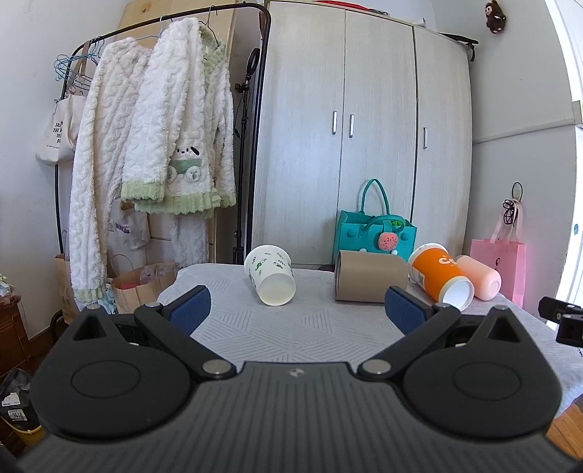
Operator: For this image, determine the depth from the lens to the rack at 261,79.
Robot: 93.9 cm.
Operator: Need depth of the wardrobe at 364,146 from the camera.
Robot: 107.8 cm.
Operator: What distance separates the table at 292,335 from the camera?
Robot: 29.0 cm.
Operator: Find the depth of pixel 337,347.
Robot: 27.3 cm.
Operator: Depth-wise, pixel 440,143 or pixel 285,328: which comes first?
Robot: Pixel 285,328.
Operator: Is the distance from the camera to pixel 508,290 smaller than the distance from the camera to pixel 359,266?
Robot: No.
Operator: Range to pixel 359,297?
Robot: 37.4 cm.
